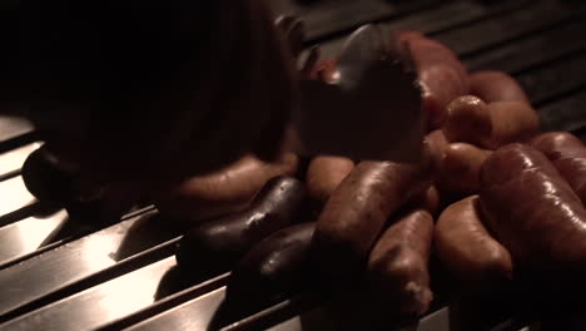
measured distance the dark red sausage at pixel (363, 212) to the sausage link at pixel (403, 263) (centimetres): 4
measured distance the metal tongs at pixel (359, 103) to the sausage at pixel (222, 188) (centimetres): 13
measured distance point (71, 227) to point (110, 44) (centimetres): 28
measured distance point (199, 273) to point (160, 52) (centimetres): 25
depth of the sausage at pixel (222, 188) (centimetres): 78
the metal tongs depth value (centimetres): 71
deeper object, the sausage link at pixel (403, 263) vs point (110, 44): sausage link at pixel (403, 263)
depth reading for the dark red sausage at pixel (363, 212) (centimetres): 74
